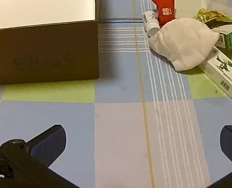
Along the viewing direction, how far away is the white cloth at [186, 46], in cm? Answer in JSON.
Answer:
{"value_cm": 34.0}
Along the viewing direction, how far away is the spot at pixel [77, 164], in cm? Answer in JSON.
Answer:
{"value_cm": 28.9}
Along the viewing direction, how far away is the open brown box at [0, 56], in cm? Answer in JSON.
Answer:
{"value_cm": 29.0}
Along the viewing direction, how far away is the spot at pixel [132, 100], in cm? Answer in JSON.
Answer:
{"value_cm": 34.0}
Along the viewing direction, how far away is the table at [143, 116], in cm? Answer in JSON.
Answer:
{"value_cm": 32.7}
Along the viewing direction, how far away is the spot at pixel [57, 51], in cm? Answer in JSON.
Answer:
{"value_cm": 29.6}
